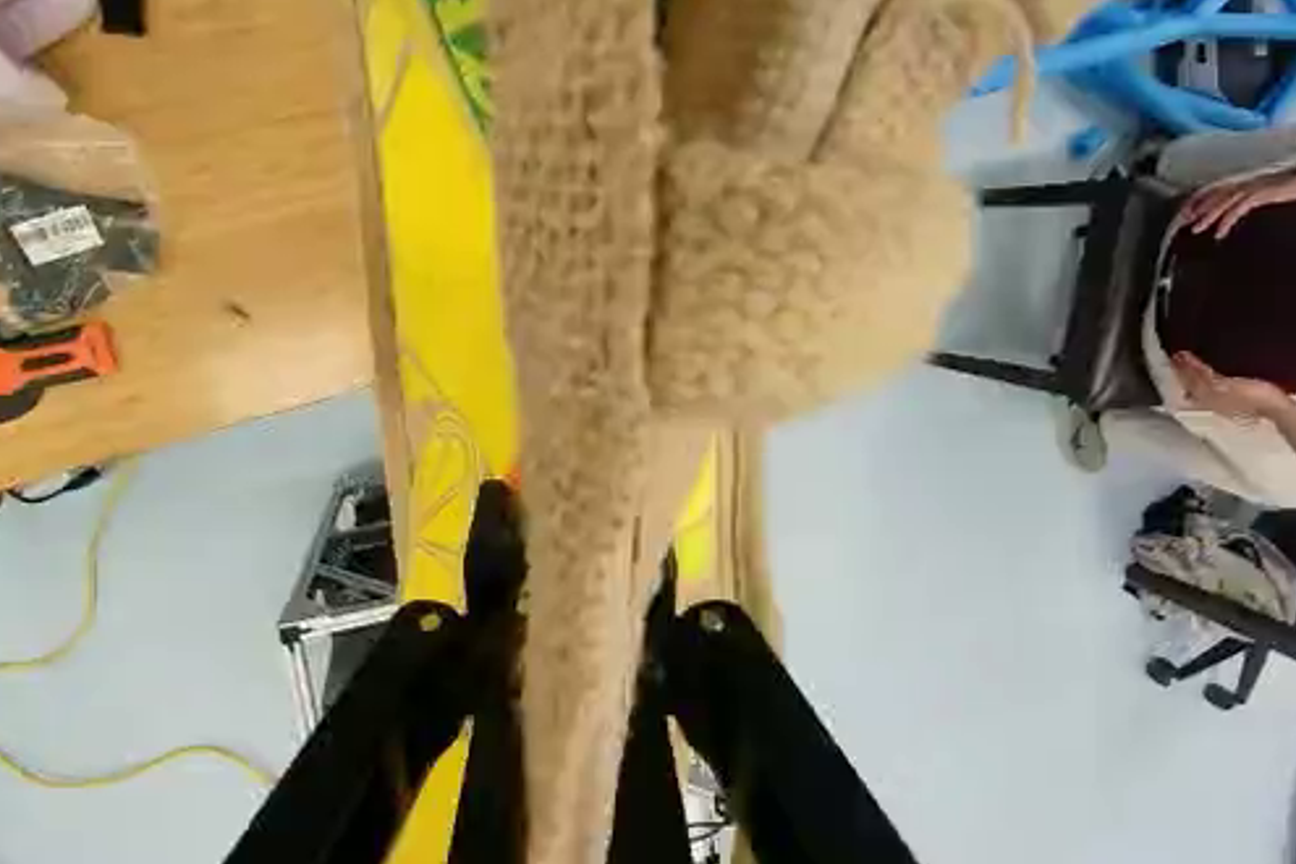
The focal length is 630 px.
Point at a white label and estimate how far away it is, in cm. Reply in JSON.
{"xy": [61, 234], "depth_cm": 47.8}
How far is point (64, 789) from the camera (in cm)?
125.1
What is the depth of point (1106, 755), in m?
1.887
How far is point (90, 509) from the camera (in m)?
1.149
